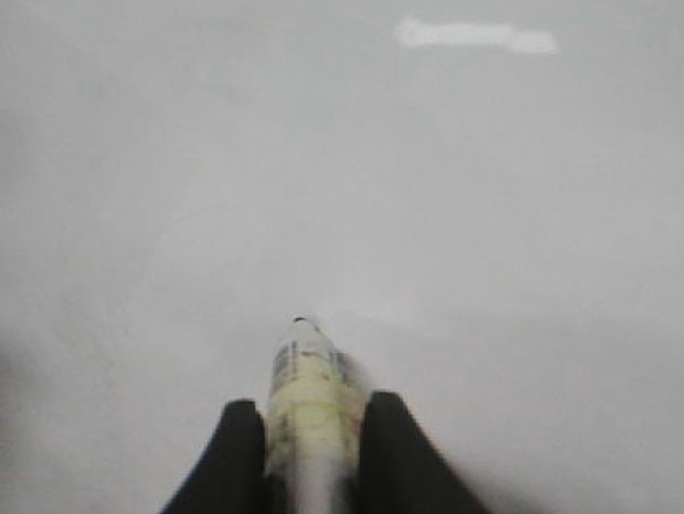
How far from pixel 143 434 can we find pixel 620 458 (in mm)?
165

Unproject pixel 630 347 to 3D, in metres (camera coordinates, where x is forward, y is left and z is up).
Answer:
(0.152, -0.055, -0.017)

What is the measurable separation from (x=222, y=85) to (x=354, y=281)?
7.1 cm

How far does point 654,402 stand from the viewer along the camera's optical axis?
5.92 inches

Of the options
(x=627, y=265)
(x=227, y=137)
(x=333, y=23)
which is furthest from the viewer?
(x=227, y=137)

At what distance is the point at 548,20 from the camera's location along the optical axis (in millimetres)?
155

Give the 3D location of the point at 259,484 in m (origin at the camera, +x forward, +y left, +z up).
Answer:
(0.090, 0.009, -0.026)

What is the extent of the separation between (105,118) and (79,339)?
8.4 centimetres

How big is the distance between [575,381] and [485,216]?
1.51 inches

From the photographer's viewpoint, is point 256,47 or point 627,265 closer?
point 627,265

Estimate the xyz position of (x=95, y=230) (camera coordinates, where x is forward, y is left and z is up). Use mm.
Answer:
(276, 88, 9)

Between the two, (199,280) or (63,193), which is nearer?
(199,280)

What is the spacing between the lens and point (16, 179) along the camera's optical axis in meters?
0.318

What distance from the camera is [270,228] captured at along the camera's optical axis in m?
0.214

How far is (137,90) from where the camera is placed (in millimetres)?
251

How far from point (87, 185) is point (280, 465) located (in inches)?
8.10

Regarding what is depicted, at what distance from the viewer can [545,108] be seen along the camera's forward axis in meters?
0.158

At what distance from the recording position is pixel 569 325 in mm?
160

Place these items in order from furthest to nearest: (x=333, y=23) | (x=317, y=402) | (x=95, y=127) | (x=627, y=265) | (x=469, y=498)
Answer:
1. (x=95, y=127)
2. (x=333, y=23)
3. (x=627, y=265)
4. (x=317, y=402)
5. (x=469, y=498)

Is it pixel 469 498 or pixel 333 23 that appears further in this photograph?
pixel 333 23

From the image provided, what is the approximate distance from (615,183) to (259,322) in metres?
0.108

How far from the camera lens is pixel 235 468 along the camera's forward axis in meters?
0.092

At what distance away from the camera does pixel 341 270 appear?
19.8cm
